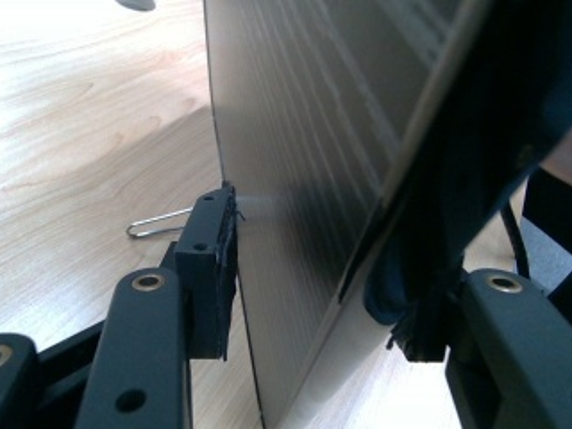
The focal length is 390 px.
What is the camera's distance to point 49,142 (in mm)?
277

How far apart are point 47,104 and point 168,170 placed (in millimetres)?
111

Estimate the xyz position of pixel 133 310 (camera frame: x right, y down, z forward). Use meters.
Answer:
(-0.026, 0.016, 0.065)

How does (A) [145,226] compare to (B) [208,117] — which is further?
(B) [208,117]

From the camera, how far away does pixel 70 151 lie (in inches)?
11.04

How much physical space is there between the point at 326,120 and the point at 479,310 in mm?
43

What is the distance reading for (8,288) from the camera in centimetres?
20.8

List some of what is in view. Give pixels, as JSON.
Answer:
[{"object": "wire paper clip", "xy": [158, 222]}]

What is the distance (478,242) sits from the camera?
16.31 inches

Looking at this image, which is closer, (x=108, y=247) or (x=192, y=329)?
(x=192, y=329)

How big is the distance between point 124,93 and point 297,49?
0.31 m

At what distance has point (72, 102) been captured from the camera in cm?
30.9

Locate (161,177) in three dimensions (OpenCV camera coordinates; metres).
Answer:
(-0.098, -0.029, 0.300)

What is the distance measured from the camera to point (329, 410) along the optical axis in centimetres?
24.1

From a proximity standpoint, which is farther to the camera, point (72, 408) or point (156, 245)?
point (156, 245)

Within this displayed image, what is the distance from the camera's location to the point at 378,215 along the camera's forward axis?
0.05 metres

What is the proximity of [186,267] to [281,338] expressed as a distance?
0.07 metres

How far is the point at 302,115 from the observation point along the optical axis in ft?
0.27
